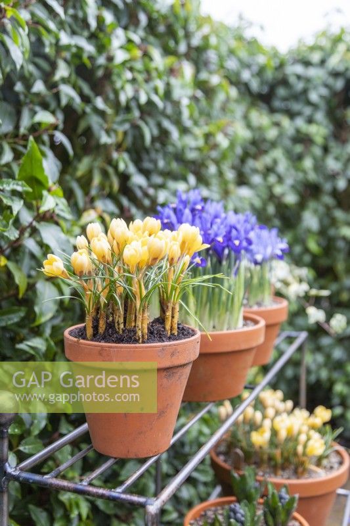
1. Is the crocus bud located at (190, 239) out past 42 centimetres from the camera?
yes
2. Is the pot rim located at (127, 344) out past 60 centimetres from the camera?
yes
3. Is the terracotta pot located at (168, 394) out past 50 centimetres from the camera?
yes
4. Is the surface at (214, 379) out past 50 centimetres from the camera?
yes
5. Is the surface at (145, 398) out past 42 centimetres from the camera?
yes
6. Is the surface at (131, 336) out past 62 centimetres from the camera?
yes
